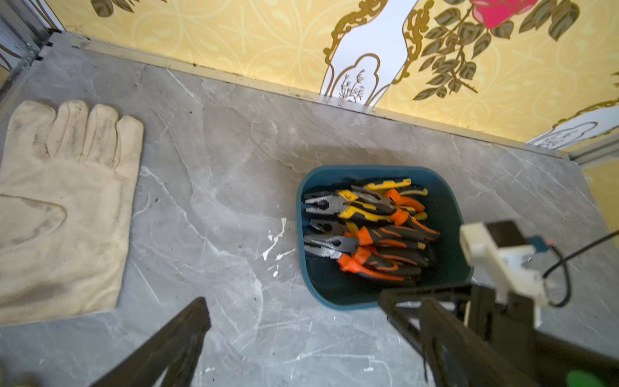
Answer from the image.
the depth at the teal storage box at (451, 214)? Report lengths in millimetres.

307 mm

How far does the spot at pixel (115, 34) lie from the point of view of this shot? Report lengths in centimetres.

35.0 cm

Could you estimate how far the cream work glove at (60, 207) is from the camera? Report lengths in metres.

0.249 m

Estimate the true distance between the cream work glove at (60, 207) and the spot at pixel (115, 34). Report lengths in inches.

10.8 in

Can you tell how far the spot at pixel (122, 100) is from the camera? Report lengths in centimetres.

32.0 cm

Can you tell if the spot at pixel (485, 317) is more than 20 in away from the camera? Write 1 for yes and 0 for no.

0

